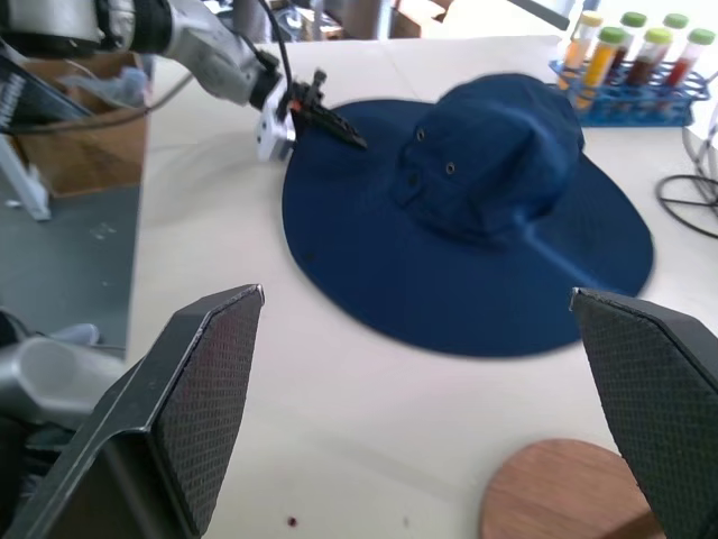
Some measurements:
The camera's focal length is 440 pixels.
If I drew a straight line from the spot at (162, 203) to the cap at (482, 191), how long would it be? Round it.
About 33 cm
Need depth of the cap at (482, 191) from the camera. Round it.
About 43 cm
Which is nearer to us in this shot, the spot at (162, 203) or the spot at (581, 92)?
The spot at (162, 203)
